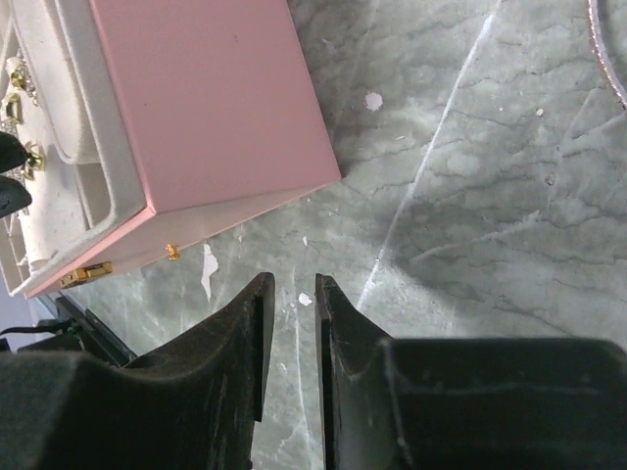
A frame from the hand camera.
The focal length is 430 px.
**Tell me which of the point at (112, 112) and the point at (504, 313) is more distant from the lens.**
The point at (504, 313).

**Find the depth of the point at (435, 303).**
15 centimetres.

**depth from camera for the point at (488, 363)**
3 centimetres.

